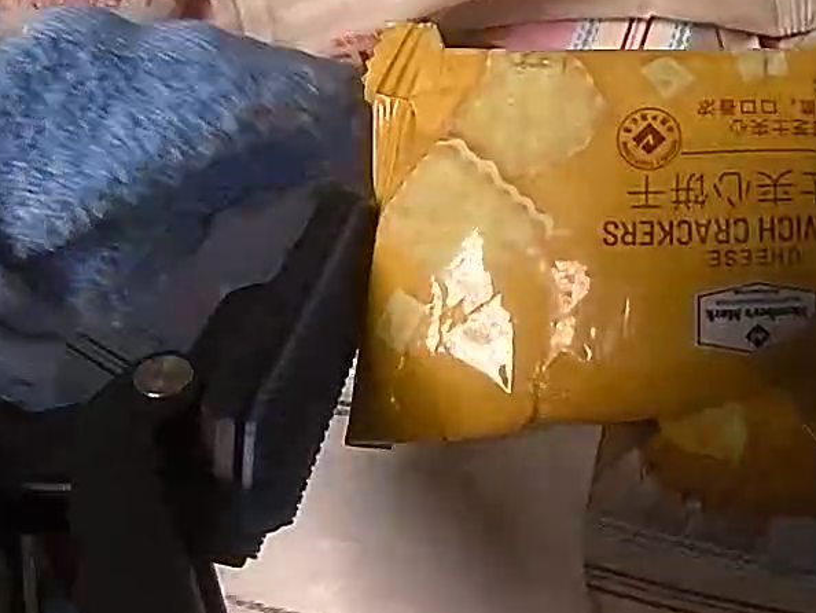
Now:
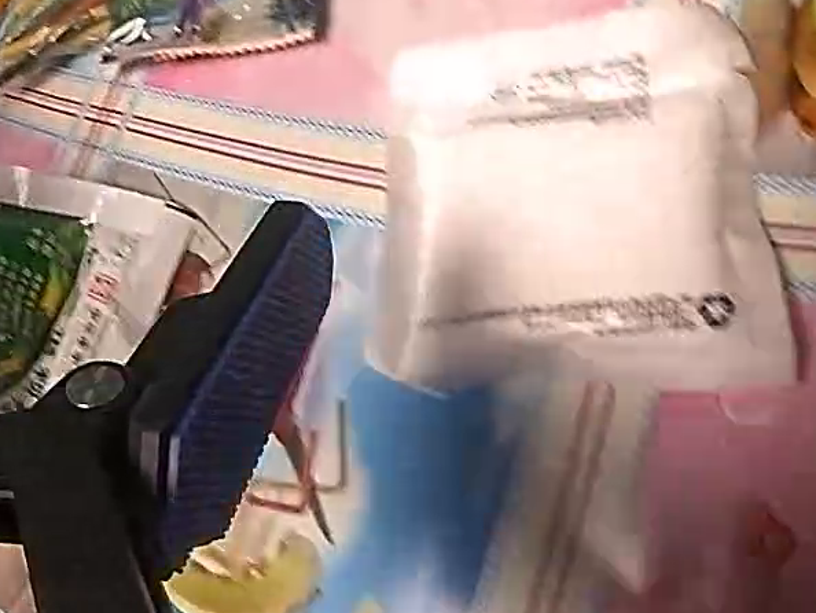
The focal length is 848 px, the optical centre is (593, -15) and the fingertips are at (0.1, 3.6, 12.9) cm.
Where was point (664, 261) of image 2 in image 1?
[470, 608]
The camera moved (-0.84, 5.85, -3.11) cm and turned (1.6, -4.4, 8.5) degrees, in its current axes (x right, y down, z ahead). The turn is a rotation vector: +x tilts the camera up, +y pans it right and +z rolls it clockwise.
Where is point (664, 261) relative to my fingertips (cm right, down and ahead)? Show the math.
Match in image 1: (470, 608)
Lens distortion: too large to triangulate
Depth by eye ≈ 13.9 cm
Right of the camera ≈ 1.2 cm
Down from the camera ≈ 4.7 cm
From the fingertips = (right, down, depth) - fingertips = (1.2, 4.7, 13.9) - (0.1, 3.6, 12.9) = (1.1, 1.1, 1.0) cm
Between the fingers? maybe
